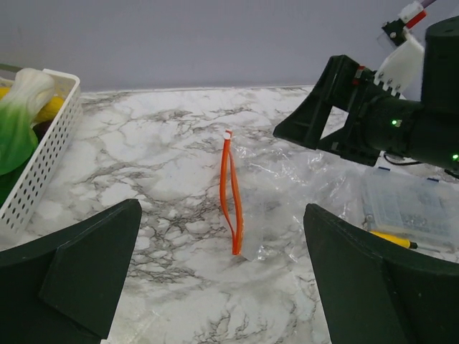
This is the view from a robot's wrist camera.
> What is the remaining forward travel for the fingers to reach the white lattice basket at (18, 208)? Use a full sentence.
Along the tool axis, the white lattice basket at (18, 208) sits beyond the tool tip by 12.4 cm.
> Right or left: which way to slide the gripper toward the white lattice basket at (18, 208)? Use a full sentence.
In this image, the white lattice basket at (18, 208) sits on the gripper's left.
